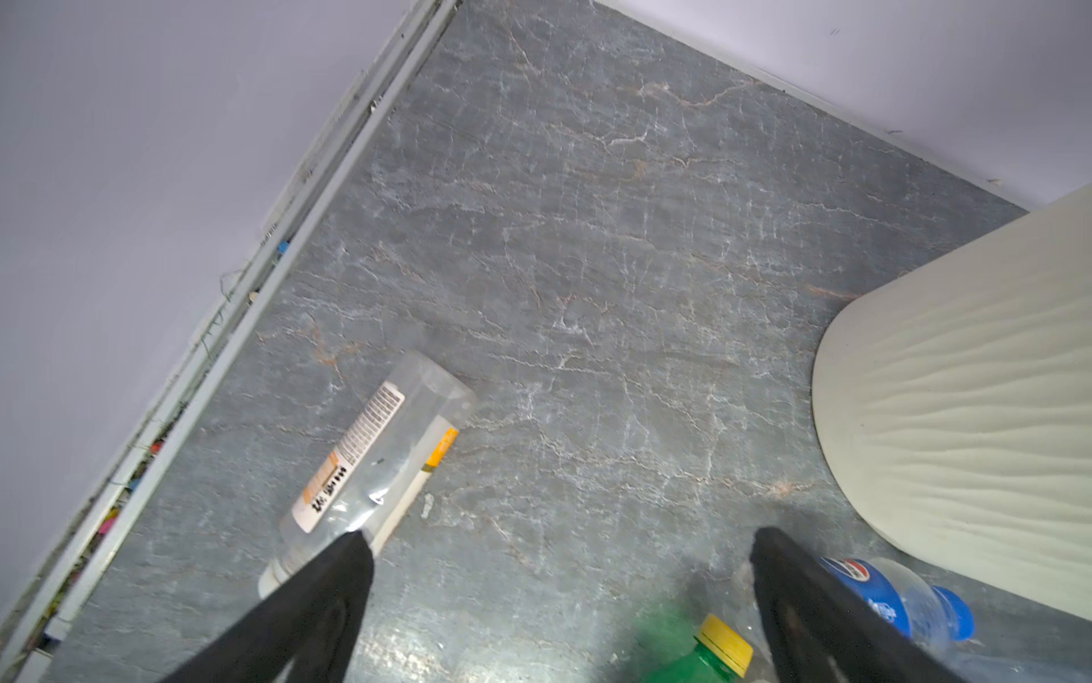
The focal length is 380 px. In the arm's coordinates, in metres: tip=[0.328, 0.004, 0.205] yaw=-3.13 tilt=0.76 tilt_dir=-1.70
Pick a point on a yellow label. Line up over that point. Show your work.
Yellow label: at (453, 432)
Going straight down, the gripper lands at: (512, 491)
Gap right in the picture ≈ -0.042 m
Gap up in the picture ≈ 0.037 m
Picture right, in the arm's axes = (cos(yaw), sin(yaw)) = (cos(-3.13), sin(-3.13)) = (-1.000, -0.012)
Picture up, in the arm's axes = (-sin(yaw), cos(yaw)) = (0.012, -1.000)
Move = gap right · picture right + gap up · picture up = -0.042 · (-1.000, -0.012) + 0.037 · (0.012, -1.000) = (0.042, -0.036) m
New position = tip + move = (0.328, 0.004) + (0.042, -0.036) = (0.370, -0.032) m
Distance to move = √(0.042² + (-0.036)²) = 0.055 m
Lined up before the move (within 0.02 m)? 0.055 ≥ 0.02, so no
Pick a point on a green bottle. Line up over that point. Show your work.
Green bottle: at (718, 660)
Going straight down, the gripper lands at: (512, 491)
Gap right in the picture ≈ 0.127 m
Gap up in the picture ≈ -0.090 m
Picture right, in the arm's axes = (cos(yaw), sin(yaw)) = (cos(-3.13), sin(-3.13)) = (-1.000, -0.012)
Picture up, in the arm's axes = (-sin(yaw), cos(yaw)) = (0.012, -1.000)
Move = gap right · picture right + gap up · picture up = 0.127 · (-1.000, -0.012) + (-0.090) · (0.012, -1.000) = (-0.128, 0.088) m
New position = tip + move = (0.328, 0.004) + (-0.128, 0.088) = (0.200, 0.092) m
Distance to move = √((-0.128)² + 0.088²) = 0.155 m
Lined up before the move (within 0.02 m)? 0.155 ≥ 0.02, so no
